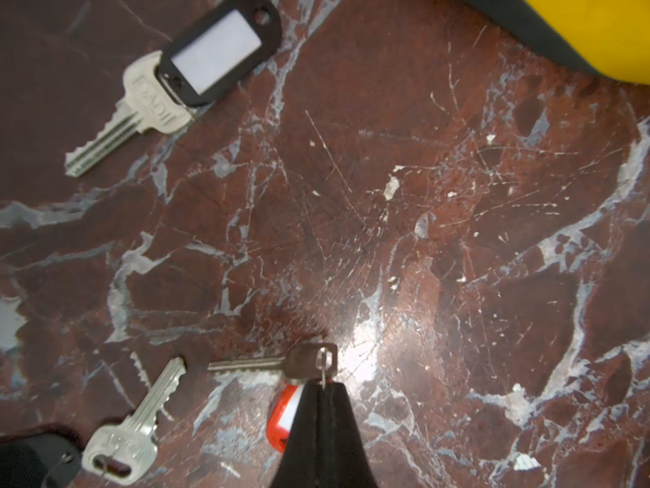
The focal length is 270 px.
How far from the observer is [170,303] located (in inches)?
4.28

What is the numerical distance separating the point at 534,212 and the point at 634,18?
0.075 meters

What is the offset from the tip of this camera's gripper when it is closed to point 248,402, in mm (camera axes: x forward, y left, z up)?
(24, 33, -14)

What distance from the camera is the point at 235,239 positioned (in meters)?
0.111

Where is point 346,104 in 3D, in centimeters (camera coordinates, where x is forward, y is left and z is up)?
(11.2, -0.9, 5.4)

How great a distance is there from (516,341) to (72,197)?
204 mm

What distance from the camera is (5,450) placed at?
0.336ft

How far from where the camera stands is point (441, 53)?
0.384 ft

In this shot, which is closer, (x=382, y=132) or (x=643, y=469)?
(x=382, y=132)

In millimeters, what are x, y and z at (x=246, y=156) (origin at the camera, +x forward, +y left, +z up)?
(108, 31, 32)

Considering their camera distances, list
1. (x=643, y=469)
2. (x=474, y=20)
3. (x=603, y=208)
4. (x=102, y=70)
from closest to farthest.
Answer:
(x=102, y=70) < (x=474, y=20) < (x=603, y=208) < (x=643, y=469)

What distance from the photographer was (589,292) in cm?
14.5

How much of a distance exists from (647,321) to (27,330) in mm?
298

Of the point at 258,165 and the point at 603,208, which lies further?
the point at 603,208

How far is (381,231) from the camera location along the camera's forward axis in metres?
0.121

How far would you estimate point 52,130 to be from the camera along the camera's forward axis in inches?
3.76

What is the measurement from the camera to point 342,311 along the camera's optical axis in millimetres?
122

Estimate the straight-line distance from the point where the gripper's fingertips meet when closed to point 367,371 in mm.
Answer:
38

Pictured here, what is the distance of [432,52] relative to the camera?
0.381 feet

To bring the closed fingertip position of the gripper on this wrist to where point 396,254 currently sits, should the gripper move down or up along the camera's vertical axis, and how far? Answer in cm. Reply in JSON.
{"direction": "up", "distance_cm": 4.6}

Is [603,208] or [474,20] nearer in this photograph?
[474,20]

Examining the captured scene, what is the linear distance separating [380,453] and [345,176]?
0.409 ft

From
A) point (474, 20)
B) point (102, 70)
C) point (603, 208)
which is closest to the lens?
point (102, 70)

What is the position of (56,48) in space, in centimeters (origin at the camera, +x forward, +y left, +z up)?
(9.3, 9.2, 6.3)

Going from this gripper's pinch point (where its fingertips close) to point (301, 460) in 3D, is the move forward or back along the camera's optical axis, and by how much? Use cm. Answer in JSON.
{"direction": "back", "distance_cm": 3.3}

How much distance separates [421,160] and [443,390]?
105 millimetres

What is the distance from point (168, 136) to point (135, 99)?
0.050 feet
